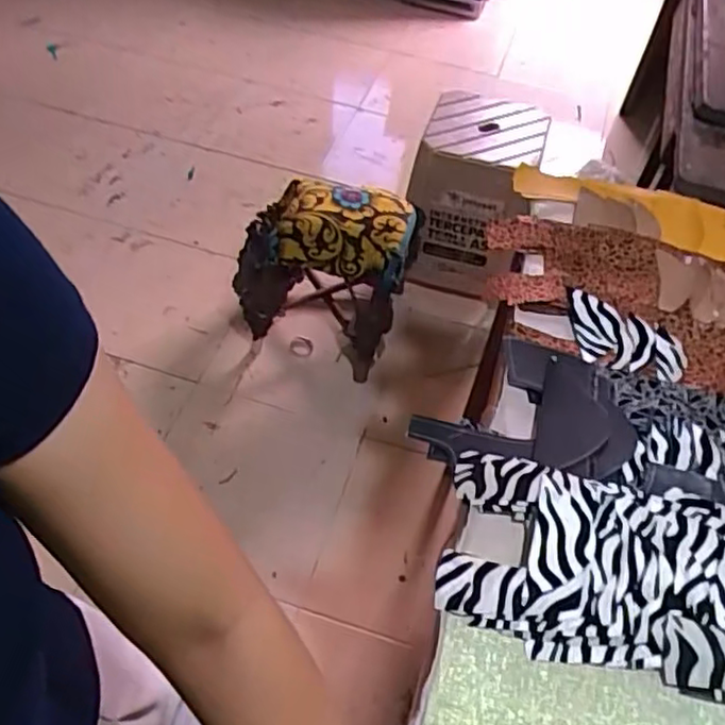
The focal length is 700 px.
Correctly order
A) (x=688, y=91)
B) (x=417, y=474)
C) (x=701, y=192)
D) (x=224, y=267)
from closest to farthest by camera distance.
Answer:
(x=701, y=192) < (x=688, y=91) < (x=417, y=474) < (x=224, y=267)

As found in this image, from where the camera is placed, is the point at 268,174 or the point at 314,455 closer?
the point at 314,455

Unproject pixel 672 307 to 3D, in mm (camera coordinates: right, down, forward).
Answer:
(367, -65, 829)

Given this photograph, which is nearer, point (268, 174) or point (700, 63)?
point (700, 63)

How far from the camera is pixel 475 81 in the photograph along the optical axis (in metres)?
2.71

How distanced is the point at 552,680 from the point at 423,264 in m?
1.38

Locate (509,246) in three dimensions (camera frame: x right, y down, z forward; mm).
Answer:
(190, -150, 906)

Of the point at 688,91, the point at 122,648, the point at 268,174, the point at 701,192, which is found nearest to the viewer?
the point at 122,648

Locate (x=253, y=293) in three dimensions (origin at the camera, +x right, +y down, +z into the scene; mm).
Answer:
(-247, -156, 1591)

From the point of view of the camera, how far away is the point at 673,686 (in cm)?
56.1

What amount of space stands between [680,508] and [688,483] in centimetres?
3.0

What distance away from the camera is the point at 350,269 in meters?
1.48

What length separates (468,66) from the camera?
2664 millimetres

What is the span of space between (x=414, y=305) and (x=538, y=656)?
52.57 inches

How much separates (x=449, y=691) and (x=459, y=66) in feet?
8.37

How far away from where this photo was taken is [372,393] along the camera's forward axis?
169.3 centimetres

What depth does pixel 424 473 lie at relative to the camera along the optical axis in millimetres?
1540

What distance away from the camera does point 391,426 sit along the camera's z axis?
1637 mm

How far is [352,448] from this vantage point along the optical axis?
1.62 m

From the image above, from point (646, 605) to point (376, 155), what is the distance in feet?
6.45

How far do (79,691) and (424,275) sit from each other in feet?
4.97

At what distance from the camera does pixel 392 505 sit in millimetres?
1518
